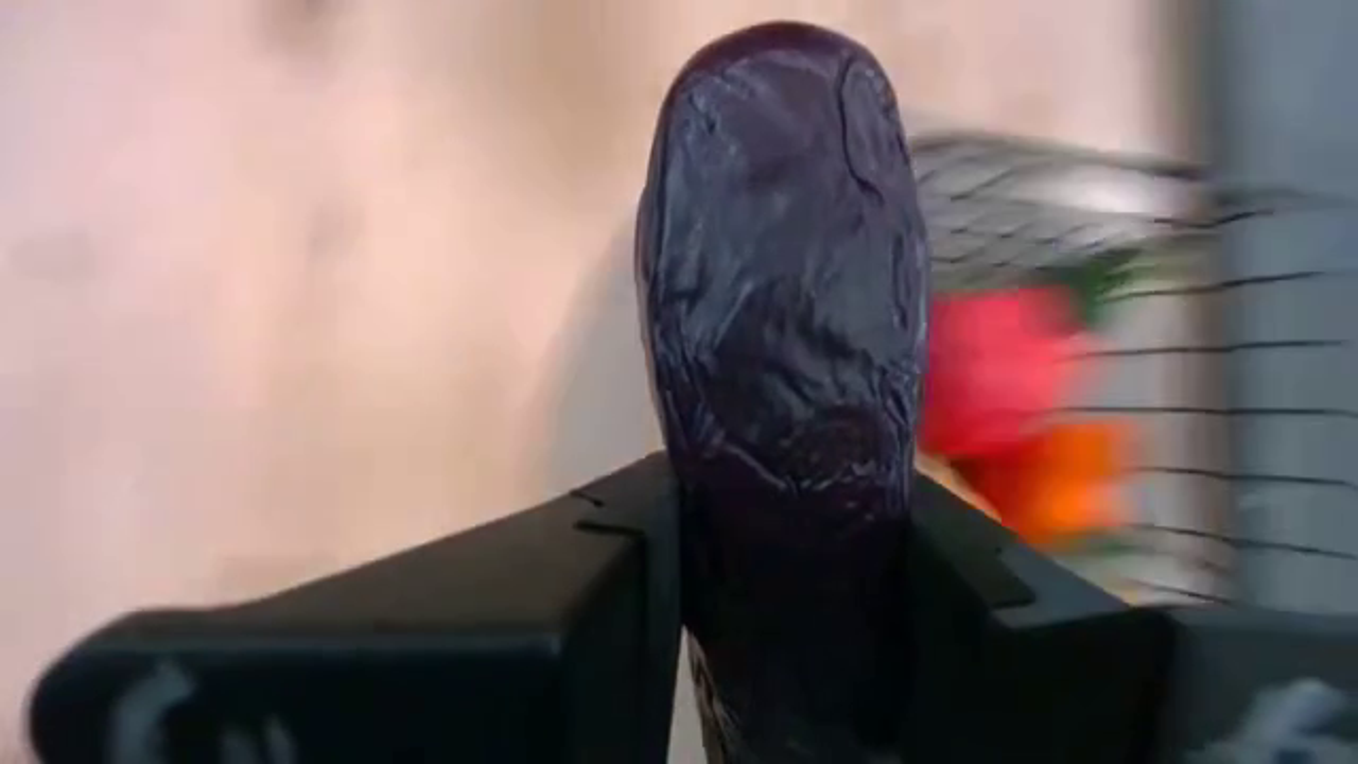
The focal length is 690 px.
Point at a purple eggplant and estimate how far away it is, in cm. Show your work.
Position in the image: (784, 319)
Endpoints: (654, 392), (921, 392)
Apparent span = 921 - 654 = 267 px
Actual span: about 3.3 cm
Distance from the camera = focal length * actual span / apparent span = 690 * 3.3 / 267 = 8.5 cm
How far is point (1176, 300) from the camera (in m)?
0.425
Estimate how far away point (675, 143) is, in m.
0.082
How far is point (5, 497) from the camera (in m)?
0.224
